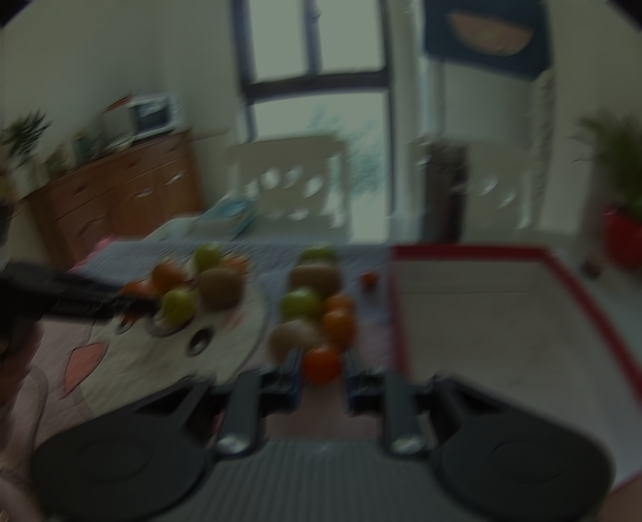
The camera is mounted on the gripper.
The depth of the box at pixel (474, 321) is 30.9 cm.
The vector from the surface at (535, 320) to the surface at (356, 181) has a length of 192.0 cm.
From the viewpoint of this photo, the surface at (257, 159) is 78.0 cm away.
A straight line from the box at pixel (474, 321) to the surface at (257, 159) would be 71.1 cm long.
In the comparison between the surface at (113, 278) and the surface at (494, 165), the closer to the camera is the surface at (113, 278).
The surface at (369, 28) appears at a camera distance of 132.4 cm.
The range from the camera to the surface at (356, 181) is 204.9 cm.
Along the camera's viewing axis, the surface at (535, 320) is 29.5 cm out.
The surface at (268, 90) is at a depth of 168.8 cm.
